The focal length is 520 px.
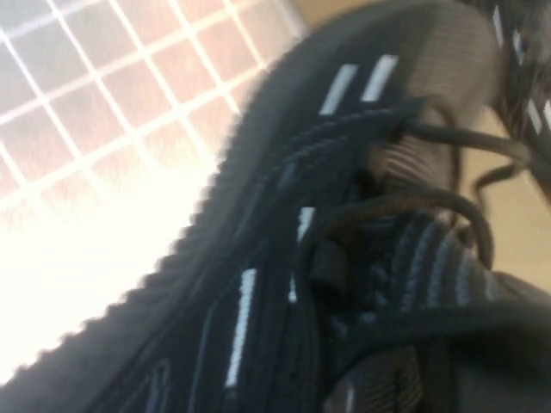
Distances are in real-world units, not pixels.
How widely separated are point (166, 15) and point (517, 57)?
0.269m

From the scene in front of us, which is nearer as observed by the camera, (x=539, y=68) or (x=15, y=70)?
(x=15, y=70)

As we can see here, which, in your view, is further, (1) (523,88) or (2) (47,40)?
(1) (523,88)

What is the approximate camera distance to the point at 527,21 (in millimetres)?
386

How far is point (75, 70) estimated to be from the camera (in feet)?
1.203

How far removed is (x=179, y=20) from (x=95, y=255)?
0.187 m

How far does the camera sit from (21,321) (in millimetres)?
336

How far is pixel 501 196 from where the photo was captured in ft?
1.139

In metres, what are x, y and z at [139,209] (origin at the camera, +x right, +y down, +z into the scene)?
(-0.092, -0.002, 0.369)

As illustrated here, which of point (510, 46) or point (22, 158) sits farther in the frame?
point (510, 46)

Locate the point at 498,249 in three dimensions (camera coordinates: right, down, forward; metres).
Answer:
(0.167, 0.027, 0.379)

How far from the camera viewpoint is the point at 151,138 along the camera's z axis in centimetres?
37.8

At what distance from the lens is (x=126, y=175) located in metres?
0.369

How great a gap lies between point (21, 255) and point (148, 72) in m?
0.156

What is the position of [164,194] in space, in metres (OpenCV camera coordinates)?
(-0.075, -0.013, 0.376)

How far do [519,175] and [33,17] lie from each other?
340 millimetres

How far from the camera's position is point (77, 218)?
0.355 m

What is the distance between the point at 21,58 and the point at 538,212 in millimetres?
356

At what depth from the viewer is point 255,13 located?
0.417 m

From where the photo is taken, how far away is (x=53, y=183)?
353 mm

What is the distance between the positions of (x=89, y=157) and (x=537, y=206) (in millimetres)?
298
